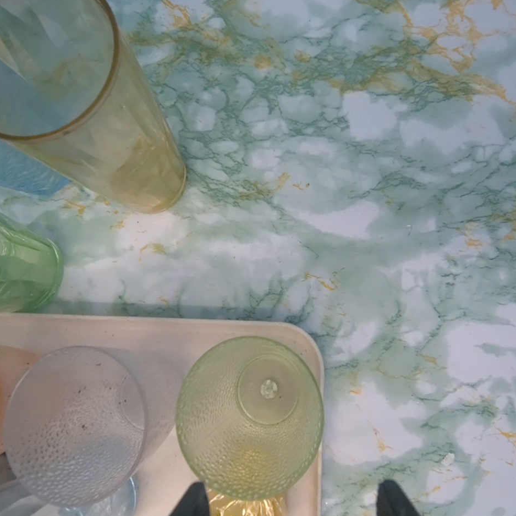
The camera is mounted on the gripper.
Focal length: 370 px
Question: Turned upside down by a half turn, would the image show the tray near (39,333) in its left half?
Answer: no

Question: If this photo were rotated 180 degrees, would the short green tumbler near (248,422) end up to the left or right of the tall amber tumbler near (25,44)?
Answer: left

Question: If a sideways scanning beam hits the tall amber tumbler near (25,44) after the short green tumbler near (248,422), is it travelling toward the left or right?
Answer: left

